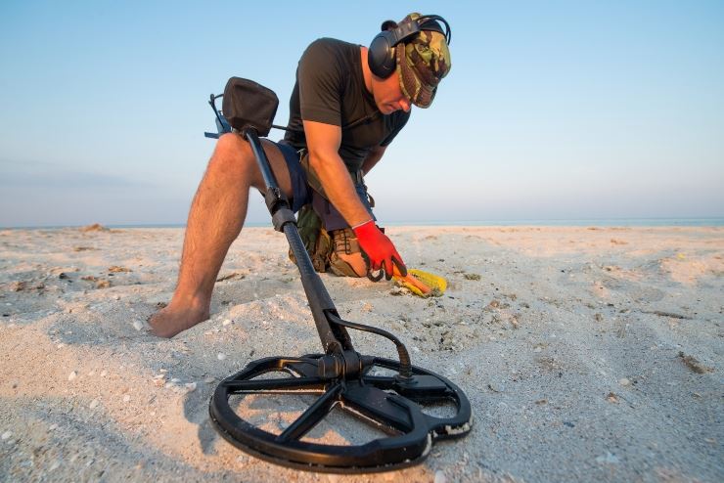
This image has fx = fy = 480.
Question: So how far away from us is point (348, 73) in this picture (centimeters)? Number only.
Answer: 143

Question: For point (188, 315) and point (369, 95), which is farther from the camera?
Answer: point (369, 95)

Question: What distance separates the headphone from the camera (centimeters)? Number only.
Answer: 129

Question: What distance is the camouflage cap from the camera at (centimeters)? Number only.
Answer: 129

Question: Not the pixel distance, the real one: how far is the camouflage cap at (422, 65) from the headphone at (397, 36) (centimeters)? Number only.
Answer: 10

